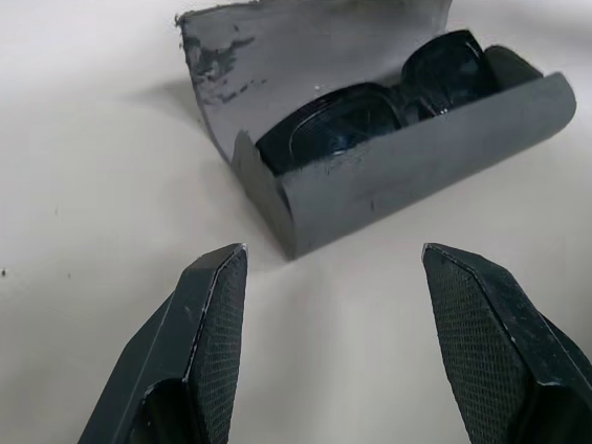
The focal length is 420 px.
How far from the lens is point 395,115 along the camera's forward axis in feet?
0.57

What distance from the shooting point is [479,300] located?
0.07 m

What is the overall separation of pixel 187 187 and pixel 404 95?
10.5 centimetres

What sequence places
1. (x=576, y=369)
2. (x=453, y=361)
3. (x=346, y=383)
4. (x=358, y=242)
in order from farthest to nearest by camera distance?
(x=358, y=242) → (x=346, y=383) → (x=453, y=361) → (x=576, y=369)

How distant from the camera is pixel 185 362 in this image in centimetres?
6.1

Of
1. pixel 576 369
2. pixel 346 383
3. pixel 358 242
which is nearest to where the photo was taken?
pixel 576 369

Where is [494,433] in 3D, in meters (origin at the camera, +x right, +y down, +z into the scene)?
(0.033, 0.035, 0.068)

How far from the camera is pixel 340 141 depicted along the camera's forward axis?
0.535 ft

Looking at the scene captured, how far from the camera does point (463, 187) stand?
0.19 m

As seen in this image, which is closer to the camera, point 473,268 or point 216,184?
point 473,268

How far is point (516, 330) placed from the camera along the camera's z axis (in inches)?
2.55

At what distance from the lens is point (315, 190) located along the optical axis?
0.459 feet

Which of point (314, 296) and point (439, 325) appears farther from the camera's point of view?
point (314, 296)

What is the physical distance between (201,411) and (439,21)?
24.2 centimetres

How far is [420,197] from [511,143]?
0.169 feet

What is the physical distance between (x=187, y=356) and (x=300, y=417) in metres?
0.07

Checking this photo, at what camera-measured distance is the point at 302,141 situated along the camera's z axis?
162mm

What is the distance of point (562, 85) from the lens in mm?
188

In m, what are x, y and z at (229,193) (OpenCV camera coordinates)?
(-0.028, -0.012, 0.177)

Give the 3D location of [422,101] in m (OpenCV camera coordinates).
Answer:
(0.057, -0.055, 0.186)

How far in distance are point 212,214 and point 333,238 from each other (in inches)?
2.03

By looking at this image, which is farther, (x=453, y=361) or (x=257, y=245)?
(x=257, y=245)

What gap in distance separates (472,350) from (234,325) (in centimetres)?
4.7
